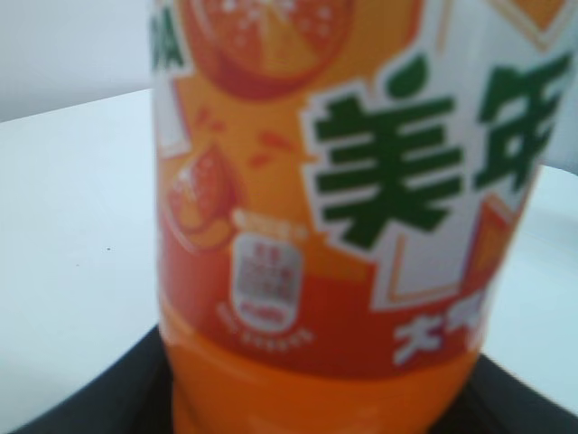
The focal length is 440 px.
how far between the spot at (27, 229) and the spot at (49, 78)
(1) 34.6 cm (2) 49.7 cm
1
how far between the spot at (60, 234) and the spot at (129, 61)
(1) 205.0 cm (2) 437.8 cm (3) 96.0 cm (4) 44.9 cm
4
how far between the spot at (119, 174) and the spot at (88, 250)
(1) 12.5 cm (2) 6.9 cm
1
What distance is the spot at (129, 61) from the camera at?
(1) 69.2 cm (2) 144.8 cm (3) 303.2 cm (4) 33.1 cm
1
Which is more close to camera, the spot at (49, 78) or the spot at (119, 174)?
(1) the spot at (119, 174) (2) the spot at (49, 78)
1
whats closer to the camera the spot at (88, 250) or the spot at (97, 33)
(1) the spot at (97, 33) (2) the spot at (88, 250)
2
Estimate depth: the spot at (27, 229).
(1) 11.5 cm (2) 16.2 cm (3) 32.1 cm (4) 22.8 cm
3
